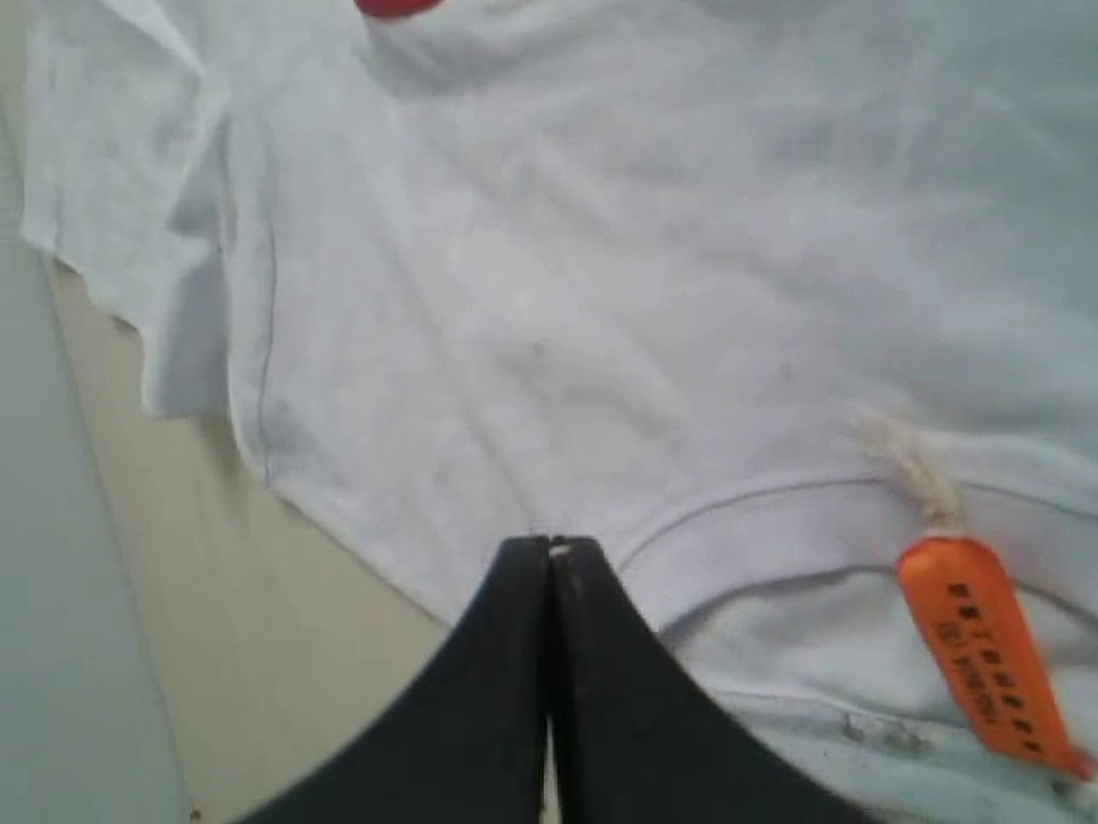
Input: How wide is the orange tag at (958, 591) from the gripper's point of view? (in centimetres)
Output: 1.5 cm
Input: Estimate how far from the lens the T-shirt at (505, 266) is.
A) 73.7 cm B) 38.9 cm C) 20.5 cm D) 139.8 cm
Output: C) 20.5 cm
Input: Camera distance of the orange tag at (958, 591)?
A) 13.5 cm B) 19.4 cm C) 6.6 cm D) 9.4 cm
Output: A) 13.5 cm
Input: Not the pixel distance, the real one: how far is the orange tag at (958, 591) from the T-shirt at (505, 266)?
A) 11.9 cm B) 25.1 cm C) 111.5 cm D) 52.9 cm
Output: A) 11.9 cm
